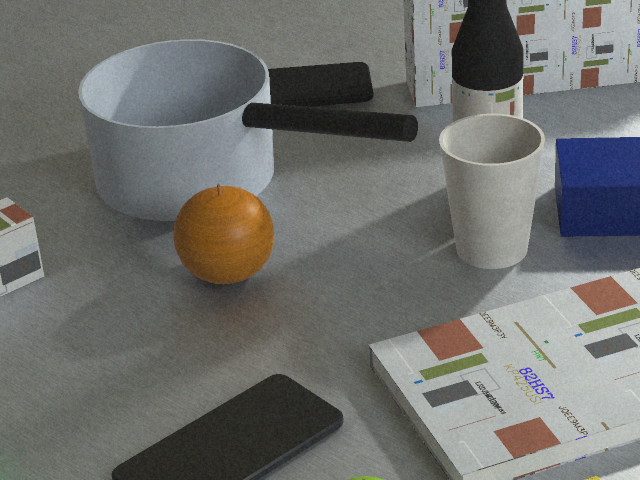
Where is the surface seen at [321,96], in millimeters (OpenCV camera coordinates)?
(1, -141, 1552)

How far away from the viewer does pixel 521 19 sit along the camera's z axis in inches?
59.07

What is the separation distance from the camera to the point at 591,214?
4.320 ft

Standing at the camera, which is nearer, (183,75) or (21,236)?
(21,236)

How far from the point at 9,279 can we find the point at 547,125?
20.74 inches

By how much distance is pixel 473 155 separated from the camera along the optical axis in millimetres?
1311

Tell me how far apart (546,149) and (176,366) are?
44.0cm

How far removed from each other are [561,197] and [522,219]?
0.056m

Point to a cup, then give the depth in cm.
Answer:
(492, 189), 124.5 cm

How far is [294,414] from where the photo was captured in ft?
3.748

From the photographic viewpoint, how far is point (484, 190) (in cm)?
124.7

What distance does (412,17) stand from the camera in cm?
149.1

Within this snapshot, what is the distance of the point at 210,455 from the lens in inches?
43.70

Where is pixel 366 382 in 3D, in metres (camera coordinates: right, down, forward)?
(0.035, 0.107, 1.182)

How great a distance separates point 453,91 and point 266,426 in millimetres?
366

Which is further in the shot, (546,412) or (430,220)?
(430,220)

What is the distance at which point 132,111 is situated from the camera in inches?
58.78

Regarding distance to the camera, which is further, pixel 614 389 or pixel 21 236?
pixel 21 236
